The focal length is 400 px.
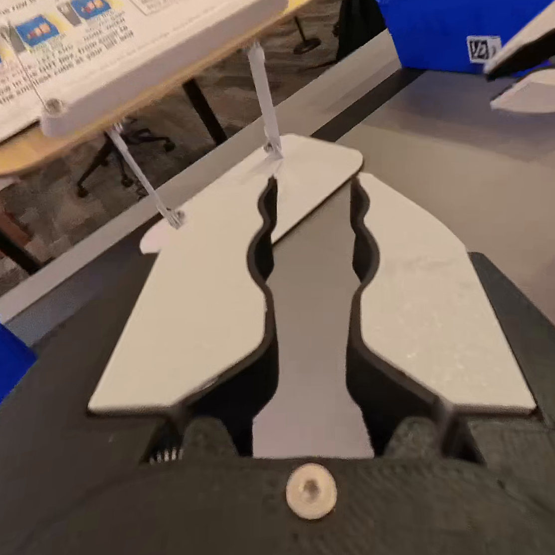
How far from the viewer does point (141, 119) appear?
3.44 metres

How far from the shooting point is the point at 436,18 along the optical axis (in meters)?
0.39

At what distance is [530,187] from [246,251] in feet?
0.91

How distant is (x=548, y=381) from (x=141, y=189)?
255.1cm

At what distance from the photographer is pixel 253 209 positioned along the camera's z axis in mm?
106

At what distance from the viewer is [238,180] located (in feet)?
1.49

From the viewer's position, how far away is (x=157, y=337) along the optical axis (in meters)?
0.08

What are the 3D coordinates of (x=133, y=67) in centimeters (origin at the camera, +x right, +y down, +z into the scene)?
(-9.8, -14.5, 26.3)

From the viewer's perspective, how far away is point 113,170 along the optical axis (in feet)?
9.18

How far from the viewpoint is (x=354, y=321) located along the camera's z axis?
77 mm

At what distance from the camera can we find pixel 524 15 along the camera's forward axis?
313 mm

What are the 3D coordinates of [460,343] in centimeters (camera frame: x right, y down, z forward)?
(3.3, 1.1, 7.2)

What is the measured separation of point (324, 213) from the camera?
0.36m

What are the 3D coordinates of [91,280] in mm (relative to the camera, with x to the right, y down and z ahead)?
(-195, -4, 454)

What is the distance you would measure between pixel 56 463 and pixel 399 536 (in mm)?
46
